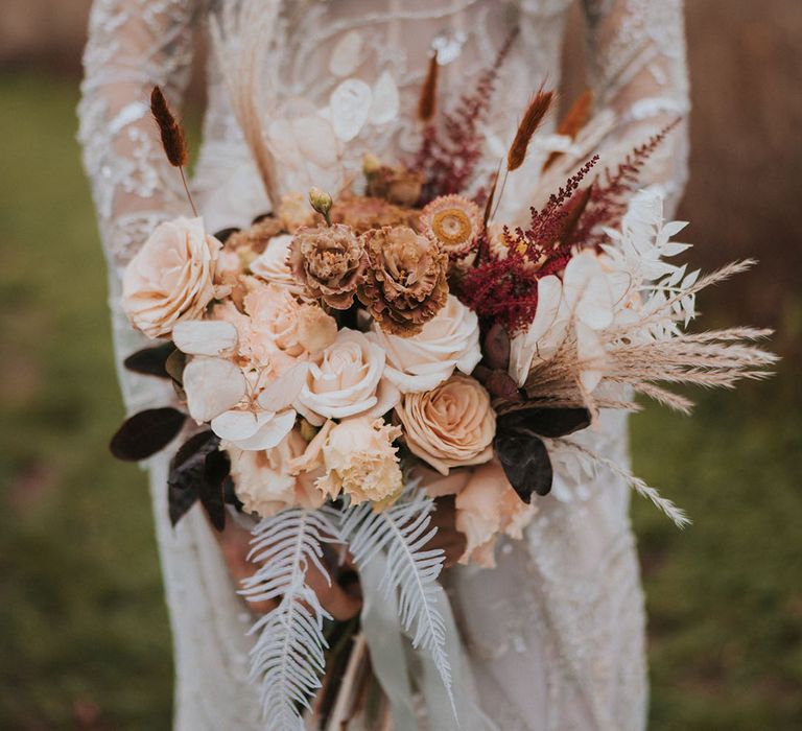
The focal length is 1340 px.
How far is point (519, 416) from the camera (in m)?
0.886
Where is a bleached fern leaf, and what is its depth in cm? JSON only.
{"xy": [405, 567], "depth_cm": 86.8}
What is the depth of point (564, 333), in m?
0.834
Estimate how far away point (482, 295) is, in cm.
86.4
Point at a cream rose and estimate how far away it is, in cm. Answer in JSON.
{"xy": [170, 277], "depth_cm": 87.2}
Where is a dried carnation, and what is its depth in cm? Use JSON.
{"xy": [403, 279], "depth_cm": 80.9}
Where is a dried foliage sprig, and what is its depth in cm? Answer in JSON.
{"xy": [458, 137], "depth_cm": 95.8}
